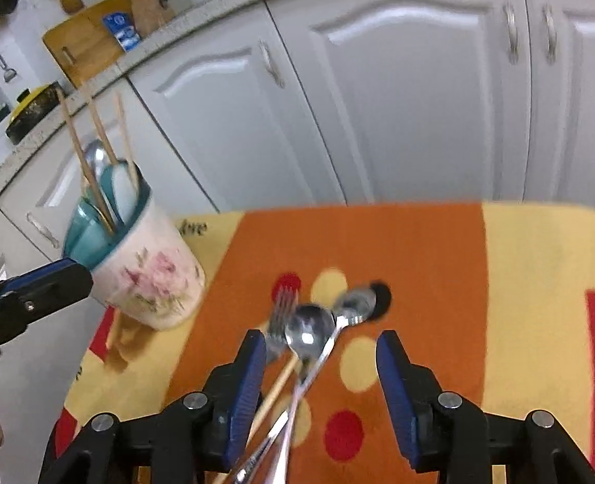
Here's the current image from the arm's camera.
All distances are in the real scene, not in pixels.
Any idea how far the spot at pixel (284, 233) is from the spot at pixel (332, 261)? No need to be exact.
Somewhere around 72 mm.
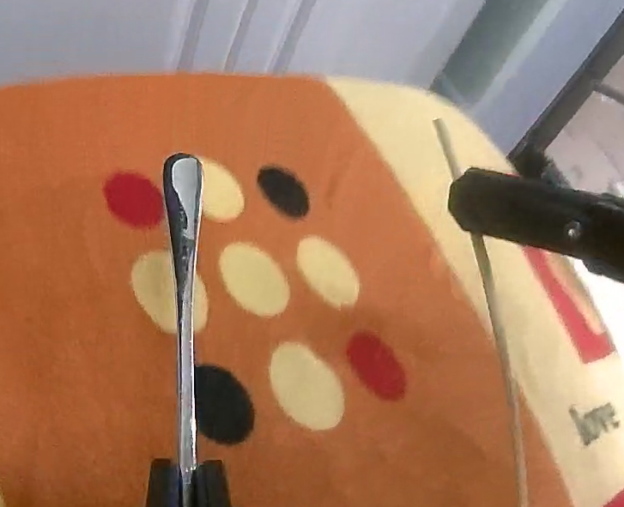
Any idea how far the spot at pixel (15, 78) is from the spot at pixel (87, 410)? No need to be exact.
Somewhere around 603 mm.
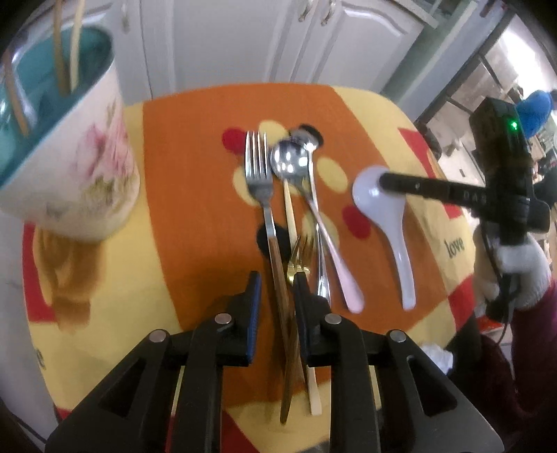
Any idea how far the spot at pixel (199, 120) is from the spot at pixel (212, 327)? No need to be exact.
Somewhere around 201 mm.
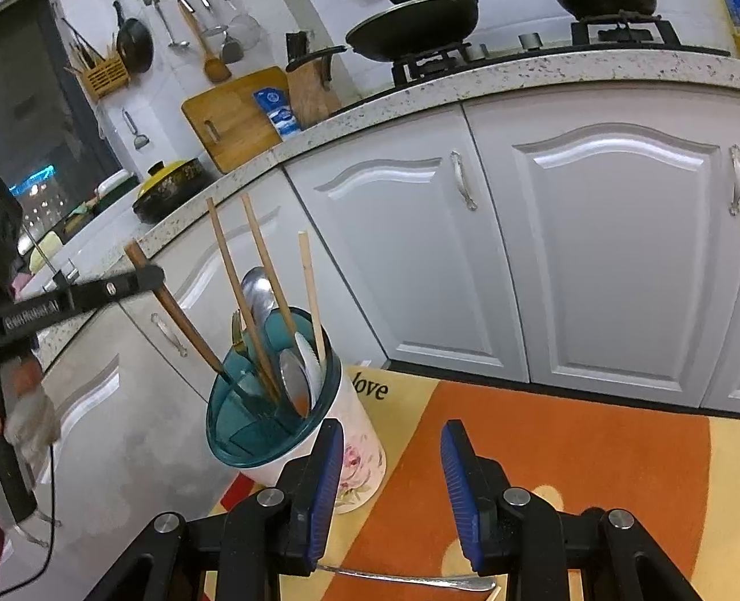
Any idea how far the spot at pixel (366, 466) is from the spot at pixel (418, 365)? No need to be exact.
Somewhere around 804 mm.
